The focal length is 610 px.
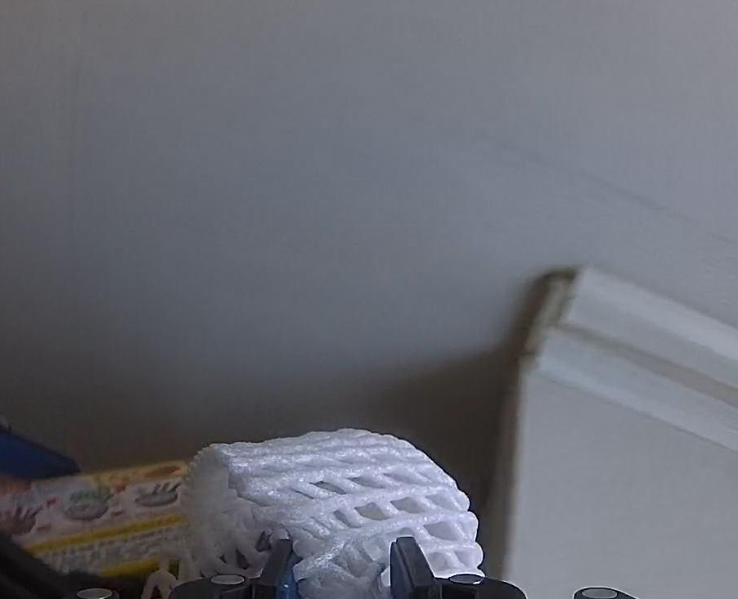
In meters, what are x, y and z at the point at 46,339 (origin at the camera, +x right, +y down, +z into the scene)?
(-0.258, 0.024, 0.441)

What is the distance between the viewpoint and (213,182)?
0.353 metres

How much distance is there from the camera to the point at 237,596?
0.083 metres

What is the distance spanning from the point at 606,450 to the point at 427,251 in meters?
0.144

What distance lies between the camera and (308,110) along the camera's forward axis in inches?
12.61

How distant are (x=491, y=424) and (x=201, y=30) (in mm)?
294

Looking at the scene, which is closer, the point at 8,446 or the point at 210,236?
the point at 8,446

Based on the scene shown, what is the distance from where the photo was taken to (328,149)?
328mm

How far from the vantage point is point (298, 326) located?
1.252 feet

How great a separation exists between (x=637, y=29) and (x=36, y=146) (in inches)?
14.48

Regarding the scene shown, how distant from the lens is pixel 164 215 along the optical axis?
0.370 meters

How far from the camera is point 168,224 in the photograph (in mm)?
372

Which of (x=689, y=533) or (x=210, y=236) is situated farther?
(x=210, y=236)

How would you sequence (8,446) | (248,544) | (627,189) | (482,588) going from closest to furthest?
(482,588)
(248,544)
(8,446)
(627,189)

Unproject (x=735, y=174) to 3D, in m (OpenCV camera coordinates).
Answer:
(0.189, -0.073, 0.273)

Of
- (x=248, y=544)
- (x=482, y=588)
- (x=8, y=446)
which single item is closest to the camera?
(x=482, y=588)

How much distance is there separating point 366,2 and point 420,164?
9.1 centimetres

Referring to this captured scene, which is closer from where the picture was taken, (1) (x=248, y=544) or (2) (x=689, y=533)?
(1) (x=248, y=544)

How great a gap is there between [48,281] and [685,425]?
444mm

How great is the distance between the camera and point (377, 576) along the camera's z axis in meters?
0.107

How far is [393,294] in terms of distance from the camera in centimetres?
35.6

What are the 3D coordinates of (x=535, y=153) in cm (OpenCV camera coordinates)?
(8.5, -7.7, 30.1)
